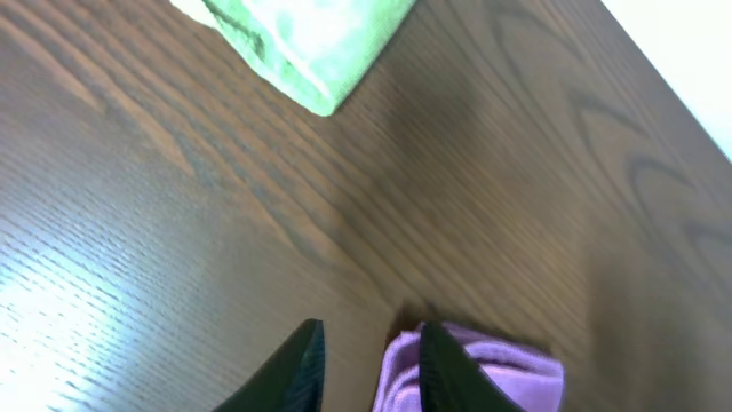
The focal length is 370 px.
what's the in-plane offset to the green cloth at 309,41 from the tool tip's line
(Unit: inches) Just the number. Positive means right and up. (-1.3, +2.5)
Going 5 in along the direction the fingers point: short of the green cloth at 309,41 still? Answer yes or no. Yes.
